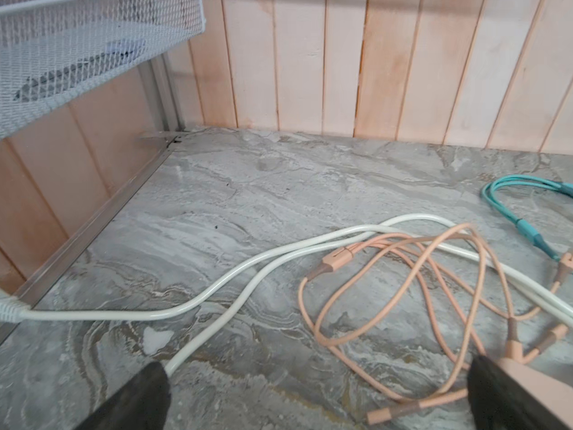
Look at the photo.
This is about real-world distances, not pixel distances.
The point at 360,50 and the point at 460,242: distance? about 272 millimetres
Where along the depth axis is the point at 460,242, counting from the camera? about 277 millimetres
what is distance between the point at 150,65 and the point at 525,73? about 516 millimetres
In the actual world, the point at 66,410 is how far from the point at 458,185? about 384 millimetres
